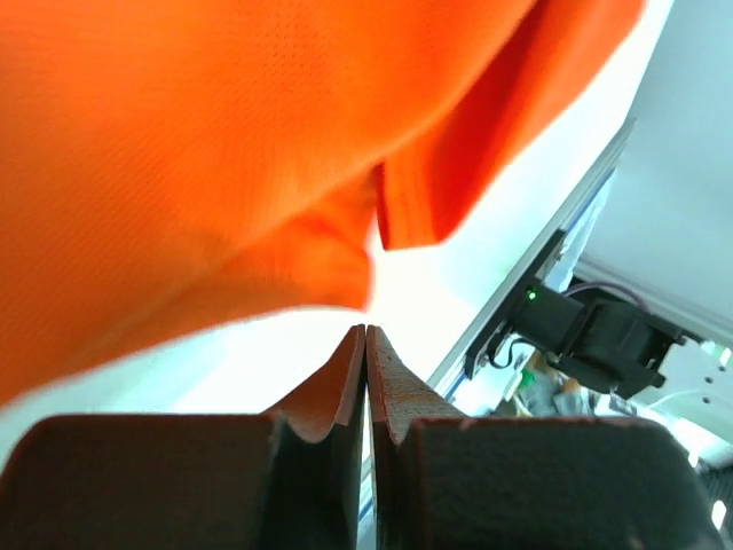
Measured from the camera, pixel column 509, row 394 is 946 mm away.
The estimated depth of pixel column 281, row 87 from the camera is 86 mm.
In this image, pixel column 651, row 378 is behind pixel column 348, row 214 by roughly 265 mm.
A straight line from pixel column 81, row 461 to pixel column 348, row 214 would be 118 mm long.
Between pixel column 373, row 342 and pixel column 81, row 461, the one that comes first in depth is pixel column 81, row 461.
